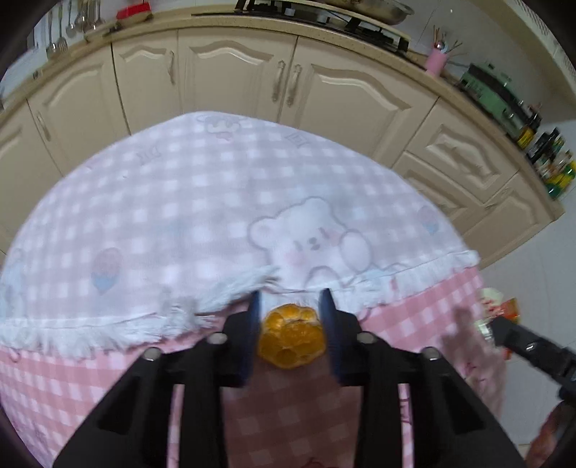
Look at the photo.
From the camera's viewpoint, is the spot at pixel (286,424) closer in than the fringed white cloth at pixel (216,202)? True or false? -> True.
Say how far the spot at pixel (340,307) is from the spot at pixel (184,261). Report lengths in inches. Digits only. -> 4.0
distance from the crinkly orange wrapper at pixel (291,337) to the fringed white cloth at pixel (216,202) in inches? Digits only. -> 4.1
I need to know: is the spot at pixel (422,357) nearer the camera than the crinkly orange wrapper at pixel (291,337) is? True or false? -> True.
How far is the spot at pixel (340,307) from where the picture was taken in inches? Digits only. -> 5.1
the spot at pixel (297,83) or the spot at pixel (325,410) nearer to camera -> spot at pixel (325,410)
